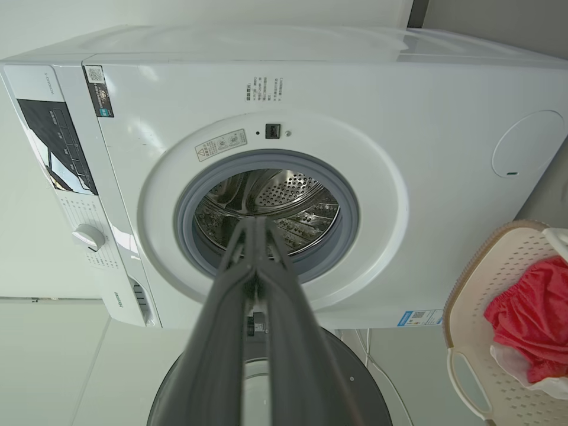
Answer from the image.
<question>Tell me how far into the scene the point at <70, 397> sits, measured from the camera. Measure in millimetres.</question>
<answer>1081</answer>
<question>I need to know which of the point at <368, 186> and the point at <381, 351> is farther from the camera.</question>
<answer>point at <381, 351></answer>
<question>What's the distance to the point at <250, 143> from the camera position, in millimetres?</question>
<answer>448</answer>
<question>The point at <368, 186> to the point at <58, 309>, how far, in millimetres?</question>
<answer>1681</answer>
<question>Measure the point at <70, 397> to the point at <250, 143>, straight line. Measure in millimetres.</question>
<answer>1347</answer>
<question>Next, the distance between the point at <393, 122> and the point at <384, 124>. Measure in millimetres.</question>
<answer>13</answer>
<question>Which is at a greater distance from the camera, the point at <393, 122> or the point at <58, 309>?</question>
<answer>point at <58, 309></answer>
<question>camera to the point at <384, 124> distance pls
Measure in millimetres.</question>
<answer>434</answer>
